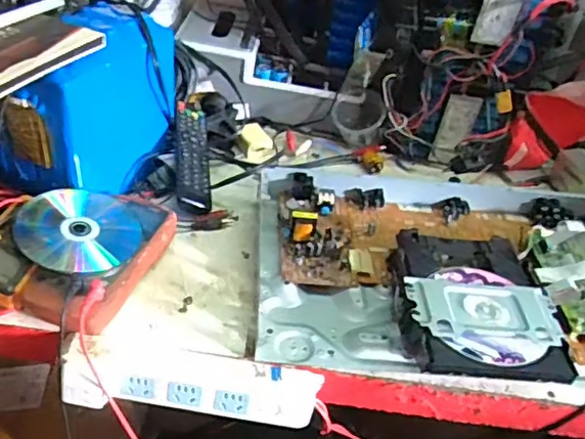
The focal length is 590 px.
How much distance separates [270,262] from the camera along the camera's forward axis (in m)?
0.59

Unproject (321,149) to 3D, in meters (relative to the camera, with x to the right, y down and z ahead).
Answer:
(0.038, -0.092, 0.806)

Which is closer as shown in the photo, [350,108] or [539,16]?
[539,16]

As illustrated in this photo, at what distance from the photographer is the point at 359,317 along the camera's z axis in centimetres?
56.6

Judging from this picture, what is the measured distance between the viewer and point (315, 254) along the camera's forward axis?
60.2cm

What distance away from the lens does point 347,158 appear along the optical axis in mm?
793

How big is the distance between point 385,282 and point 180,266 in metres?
0.21

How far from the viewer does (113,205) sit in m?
0.59

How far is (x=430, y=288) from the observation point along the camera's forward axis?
55.2 centimetres

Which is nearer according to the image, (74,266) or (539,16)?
(74,266)

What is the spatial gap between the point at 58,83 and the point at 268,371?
1.045 ft

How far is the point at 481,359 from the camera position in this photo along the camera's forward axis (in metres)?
0.50

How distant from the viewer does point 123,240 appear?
57.1 centimetres

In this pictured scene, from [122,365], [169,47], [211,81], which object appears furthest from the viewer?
[211,81]

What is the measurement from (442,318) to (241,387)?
18.5 centimetres

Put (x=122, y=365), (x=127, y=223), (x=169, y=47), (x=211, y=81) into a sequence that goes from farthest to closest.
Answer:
(x=211, y=81)
(x=169, y=47)
(x=127, y=223)
(x=122, y=365)

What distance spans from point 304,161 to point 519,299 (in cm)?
33.1

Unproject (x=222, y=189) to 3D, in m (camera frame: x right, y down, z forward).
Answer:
(-0.085, -0.035, 0.704)

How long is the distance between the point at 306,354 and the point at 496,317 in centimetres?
17.2

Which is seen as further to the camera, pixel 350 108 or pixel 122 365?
pixel 350 108

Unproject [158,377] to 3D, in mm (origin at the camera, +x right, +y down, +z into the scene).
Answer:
(-117, 136, 496)

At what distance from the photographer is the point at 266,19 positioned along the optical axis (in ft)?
2.77

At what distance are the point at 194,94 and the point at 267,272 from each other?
32.9cm
